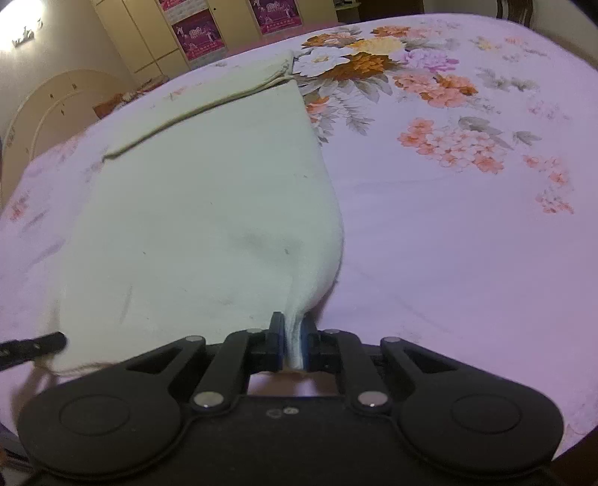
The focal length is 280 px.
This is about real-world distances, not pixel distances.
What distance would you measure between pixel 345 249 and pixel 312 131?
0.15 m

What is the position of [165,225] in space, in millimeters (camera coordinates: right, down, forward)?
(-121, -28, 240)

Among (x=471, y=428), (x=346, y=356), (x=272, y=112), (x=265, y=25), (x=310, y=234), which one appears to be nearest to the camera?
(x=471, y=428)

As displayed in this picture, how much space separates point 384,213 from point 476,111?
189 mm

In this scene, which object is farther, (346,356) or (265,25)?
(265,25)

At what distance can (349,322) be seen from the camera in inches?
5.85

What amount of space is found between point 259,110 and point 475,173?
0.26 metres

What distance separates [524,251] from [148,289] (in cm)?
27.9

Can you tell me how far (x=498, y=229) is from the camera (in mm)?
152

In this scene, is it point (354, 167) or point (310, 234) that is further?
point (354, 167)

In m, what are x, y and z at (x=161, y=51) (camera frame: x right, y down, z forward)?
(-1.274, -1.943, 1.895)

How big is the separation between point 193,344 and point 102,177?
43.9cm

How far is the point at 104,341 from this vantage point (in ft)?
0.60

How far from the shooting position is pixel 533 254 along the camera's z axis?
13.4 centimetres

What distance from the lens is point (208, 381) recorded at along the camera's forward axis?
64 mm

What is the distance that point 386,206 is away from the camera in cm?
18.8

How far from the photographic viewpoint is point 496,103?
0.732 ft

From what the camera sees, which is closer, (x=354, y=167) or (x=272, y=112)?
(x=354, y=167)

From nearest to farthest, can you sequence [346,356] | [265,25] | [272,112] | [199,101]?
[346,356]
[272,112]
[199,101]
[265,25]

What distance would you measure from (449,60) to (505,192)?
299mm

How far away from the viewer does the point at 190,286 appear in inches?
7.13

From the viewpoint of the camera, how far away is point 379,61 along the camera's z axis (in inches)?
13.30

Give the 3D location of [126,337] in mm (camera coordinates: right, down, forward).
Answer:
(-129, 63, 179)
